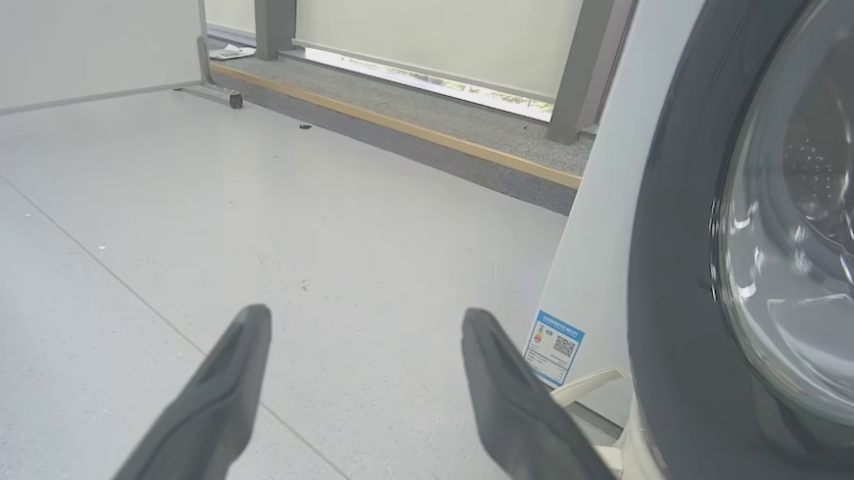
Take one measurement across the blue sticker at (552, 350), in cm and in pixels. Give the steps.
Physical span: about 6.7 cm
Endpoints: (529, 340), (573, 359)
Span in pixels = sqrt((573 - 529)^2 + (359 - 340)^2) = 48 px
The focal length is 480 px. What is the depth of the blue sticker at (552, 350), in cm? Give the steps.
Distance = focal length * physical span / span in pixels = 480 * 6.7 / 48 = 67.0 cm
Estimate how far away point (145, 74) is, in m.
1.737
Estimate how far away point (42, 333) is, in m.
0.797
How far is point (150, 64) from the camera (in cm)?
172.5
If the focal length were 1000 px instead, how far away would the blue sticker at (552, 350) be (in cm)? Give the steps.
Distance = focal length * physical span / span in pixels = 1000 * 6.7 / 48 = 139.6 cm
